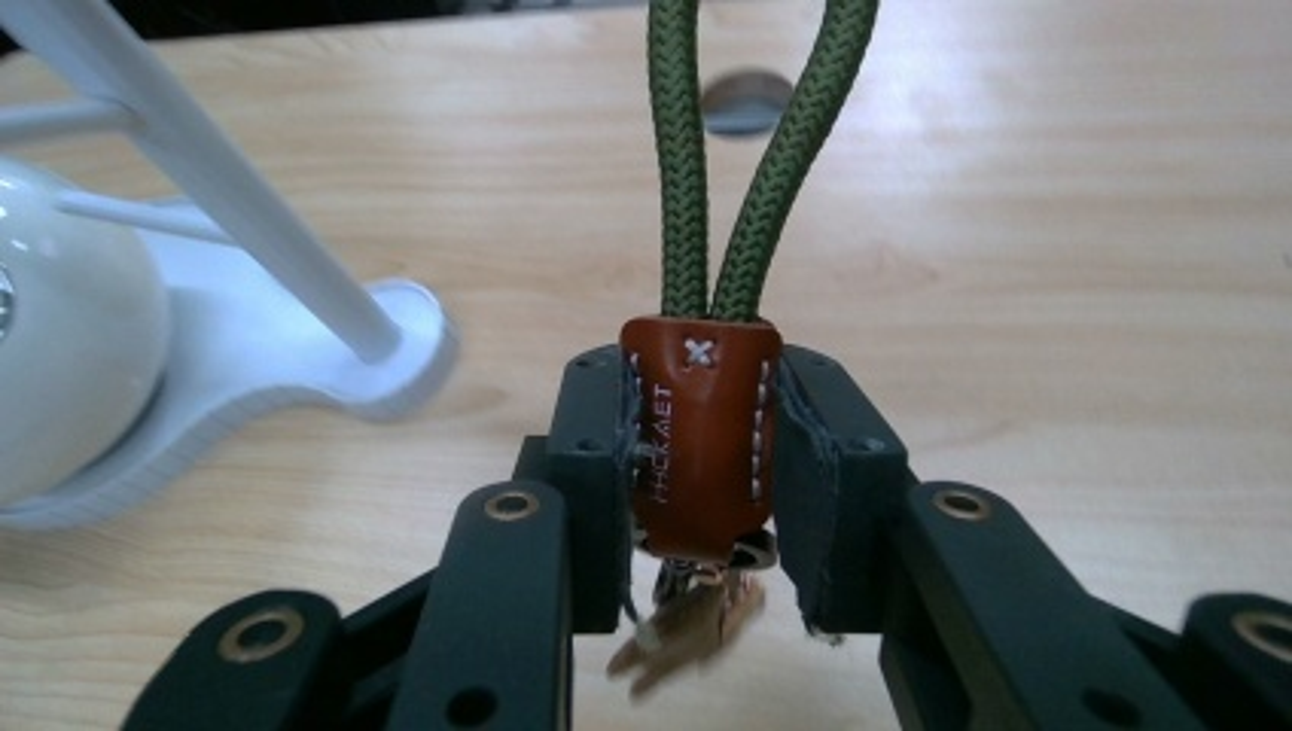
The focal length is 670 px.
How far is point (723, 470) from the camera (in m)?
0.08
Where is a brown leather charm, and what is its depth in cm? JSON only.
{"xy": [702, 360], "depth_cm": 7.9}
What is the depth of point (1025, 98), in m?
0.29
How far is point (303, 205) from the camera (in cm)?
34.0
